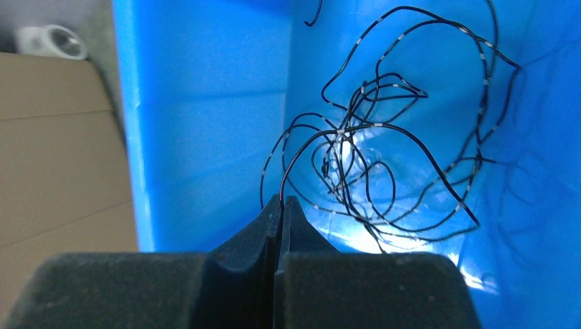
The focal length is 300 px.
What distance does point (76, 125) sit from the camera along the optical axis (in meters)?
0.261

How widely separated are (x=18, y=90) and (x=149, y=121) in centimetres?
19.4

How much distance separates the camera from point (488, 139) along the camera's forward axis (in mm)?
152

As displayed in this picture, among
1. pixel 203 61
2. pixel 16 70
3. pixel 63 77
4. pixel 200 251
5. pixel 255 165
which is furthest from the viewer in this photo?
pixel 63 77

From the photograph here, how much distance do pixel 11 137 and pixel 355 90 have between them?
9.91 inches

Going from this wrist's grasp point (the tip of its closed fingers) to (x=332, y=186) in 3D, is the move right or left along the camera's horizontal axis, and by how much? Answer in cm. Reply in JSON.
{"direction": "right", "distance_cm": 3.1}

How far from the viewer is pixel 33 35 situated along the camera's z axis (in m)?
0.283

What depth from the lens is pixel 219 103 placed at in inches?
5.99

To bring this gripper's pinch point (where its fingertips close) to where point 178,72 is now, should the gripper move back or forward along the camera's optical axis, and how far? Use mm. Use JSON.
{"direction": "back", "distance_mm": 21}

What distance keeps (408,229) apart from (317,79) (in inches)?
4.34

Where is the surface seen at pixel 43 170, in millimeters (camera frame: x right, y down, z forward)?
(-198, 6, 230)

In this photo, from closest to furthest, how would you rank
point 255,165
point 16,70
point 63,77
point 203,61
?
point 203,61
point 255,165
point 16,70
point 63,77

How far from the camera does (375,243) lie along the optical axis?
0.647 ft

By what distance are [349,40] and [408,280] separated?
16.6 centimetres

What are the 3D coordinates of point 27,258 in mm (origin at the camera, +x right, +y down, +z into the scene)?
(-190, 67, 208)

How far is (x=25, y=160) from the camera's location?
22.2 centimetres

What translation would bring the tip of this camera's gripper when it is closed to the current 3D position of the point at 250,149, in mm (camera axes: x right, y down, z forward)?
(-22, -27, 33)

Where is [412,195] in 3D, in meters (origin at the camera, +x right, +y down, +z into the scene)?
(0.070, 0.019, 0.178)

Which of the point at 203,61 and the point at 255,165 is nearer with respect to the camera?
the point at 203,61

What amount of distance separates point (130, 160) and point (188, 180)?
1.10 inches

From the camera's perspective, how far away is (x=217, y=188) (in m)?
0.164

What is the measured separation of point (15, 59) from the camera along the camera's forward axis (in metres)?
0.233

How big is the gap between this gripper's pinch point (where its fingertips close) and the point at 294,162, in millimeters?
64

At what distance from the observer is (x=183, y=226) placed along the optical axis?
0.486 feet

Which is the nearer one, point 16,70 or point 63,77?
point 16,70

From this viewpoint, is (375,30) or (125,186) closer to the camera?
(375,30)
